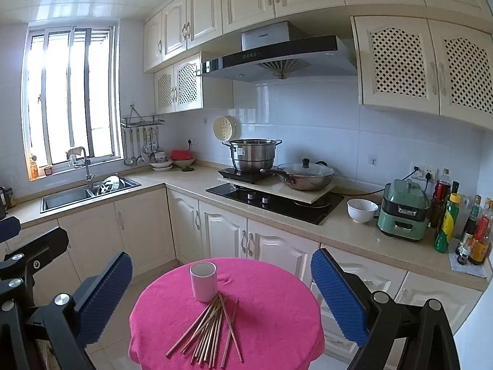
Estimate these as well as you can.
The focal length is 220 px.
the cup grip opening (m) ... 0.077
foreground pick, the cup vs the chopsticks ... chopsticks
